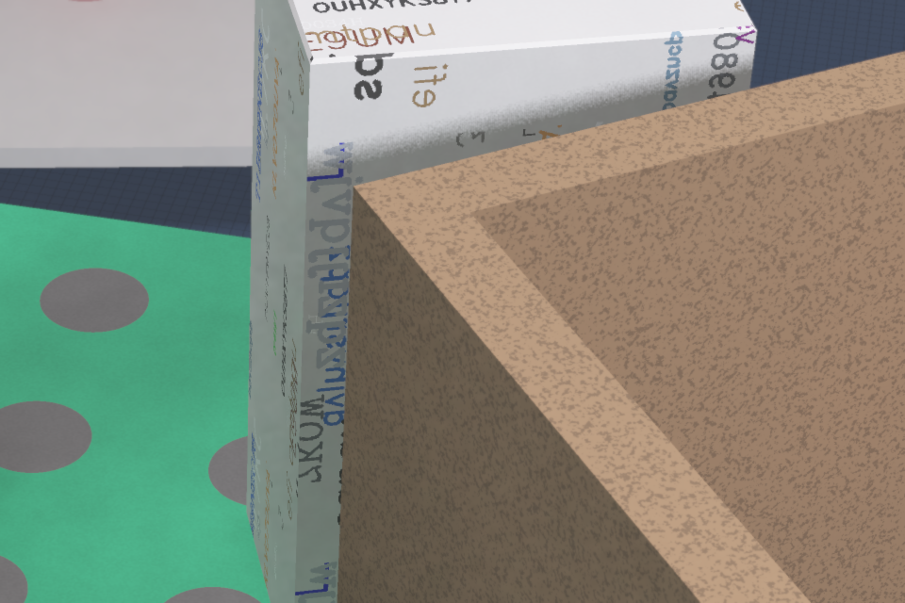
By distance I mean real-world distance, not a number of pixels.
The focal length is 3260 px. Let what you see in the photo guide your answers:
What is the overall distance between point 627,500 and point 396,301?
2.61 inches

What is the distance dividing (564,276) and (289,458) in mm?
201

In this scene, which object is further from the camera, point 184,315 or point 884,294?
point 184,315

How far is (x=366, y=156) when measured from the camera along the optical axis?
25.17 inches

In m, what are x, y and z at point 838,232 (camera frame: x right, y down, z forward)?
(0.062, -0.011, 0.526)

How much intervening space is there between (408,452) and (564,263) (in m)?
0.038

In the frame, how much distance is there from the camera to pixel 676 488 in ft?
1.431

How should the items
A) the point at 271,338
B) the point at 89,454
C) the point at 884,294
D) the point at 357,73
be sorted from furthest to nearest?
the point at 89,454 > the point at 271,338 > the point at 357,73 > the point at 884,294

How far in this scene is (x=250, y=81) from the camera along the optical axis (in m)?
1.827

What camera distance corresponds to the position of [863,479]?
56.5 centimetres

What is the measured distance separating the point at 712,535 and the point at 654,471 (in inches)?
0.58

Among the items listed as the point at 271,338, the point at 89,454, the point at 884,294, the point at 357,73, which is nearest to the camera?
the point at 884,294

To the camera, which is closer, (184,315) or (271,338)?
(271,338)

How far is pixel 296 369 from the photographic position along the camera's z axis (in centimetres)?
67.4

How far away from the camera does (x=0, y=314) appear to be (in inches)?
32.50

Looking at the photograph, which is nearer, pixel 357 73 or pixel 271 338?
pixel 357 73

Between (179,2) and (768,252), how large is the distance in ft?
4.580

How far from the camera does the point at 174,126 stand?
1786mm

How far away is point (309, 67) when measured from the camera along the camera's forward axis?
625 mm

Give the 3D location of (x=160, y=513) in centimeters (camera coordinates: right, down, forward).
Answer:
(-6.9, 5.0, 76.6)

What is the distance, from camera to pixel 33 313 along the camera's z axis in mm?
826

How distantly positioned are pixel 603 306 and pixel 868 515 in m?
0.086

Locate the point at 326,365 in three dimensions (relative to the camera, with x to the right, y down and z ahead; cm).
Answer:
(-2.6, 1.3, 66.8)
